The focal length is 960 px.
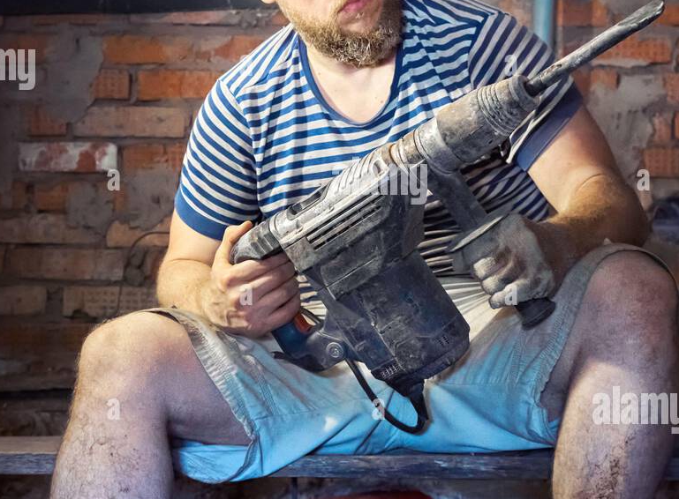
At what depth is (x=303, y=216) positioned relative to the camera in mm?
1255

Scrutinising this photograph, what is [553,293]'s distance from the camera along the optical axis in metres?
1.23

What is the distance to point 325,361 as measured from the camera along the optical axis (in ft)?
4.46

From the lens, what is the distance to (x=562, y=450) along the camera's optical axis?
119 cm

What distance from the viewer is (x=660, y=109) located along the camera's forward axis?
96.3 inches

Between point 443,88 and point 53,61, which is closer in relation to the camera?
point 443,88

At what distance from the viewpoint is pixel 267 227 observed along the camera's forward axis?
1.29 meters

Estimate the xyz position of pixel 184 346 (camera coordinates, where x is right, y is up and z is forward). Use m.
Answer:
(-0.21, -0.13, 1.29)

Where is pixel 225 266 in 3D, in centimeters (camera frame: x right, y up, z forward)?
(-15, -2, 132)

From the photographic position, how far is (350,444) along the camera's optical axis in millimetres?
1426

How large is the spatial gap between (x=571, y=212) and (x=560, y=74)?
0.26 metres

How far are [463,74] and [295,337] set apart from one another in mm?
490

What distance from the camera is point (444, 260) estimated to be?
1.52m

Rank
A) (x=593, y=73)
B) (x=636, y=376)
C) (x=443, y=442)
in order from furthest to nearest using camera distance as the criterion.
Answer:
1. (x=593, y=73)
2. (x=443, y=442)
3. (x=636, y=376)

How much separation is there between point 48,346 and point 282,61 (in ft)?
4.31

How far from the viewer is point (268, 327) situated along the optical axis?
52.8 inches

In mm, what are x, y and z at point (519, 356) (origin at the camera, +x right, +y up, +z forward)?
(242, -144, 1292)

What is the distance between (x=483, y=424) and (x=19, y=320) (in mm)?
1566

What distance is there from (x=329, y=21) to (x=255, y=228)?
0.39m

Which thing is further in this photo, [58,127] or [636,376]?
[58,127]

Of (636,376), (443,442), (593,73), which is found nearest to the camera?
(636,376)

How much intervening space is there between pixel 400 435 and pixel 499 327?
0.74 ft
